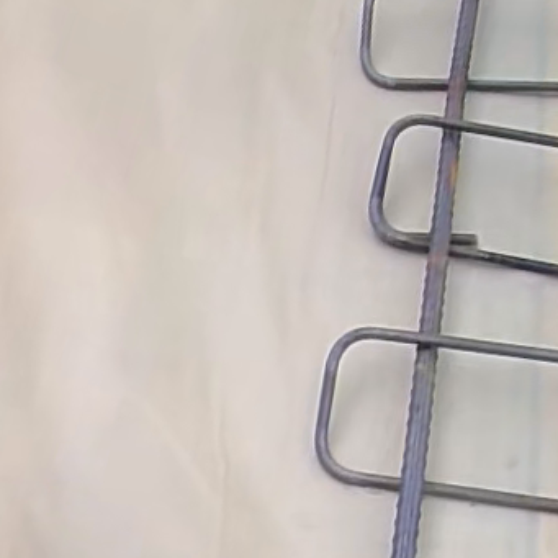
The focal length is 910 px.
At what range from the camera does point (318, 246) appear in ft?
1.871

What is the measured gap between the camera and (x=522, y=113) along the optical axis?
62.6 cm

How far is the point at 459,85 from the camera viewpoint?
0.609 meters

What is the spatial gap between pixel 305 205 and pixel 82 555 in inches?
9.70

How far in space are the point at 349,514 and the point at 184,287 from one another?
186mm

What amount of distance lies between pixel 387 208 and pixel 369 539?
20.7 centimetres

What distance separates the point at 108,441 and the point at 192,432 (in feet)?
0.157

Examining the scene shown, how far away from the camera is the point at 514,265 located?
1.761 ft

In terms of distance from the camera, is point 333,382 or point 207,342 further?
point 207,342

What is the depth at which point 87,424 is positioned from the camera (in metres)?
0.537

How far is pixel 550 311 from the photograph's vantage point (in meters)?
0.518

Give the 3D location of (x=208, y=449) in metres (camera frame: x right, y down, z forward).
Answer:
(-0.038, 0.094, 0.515)

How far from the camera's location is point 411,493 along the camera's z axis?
442 mm

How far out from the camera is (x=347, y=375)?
49.8 centimetres

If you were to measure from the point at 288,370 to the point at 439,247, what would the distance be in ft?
0.368

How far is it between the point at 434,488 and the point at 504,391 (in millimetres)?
68

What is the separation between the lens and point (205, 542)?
485 mm

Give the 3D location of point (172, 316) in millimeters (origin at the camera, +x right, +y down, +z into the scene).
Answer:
(-64, 23, 566)

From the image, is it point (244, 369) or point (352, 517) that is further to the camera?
point (244, 369)

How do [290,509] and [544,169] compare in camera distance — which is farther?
[544,169]

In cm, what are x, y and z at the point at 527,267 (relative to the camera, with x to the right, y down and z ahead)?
(14.9, -0.7, 53.6)
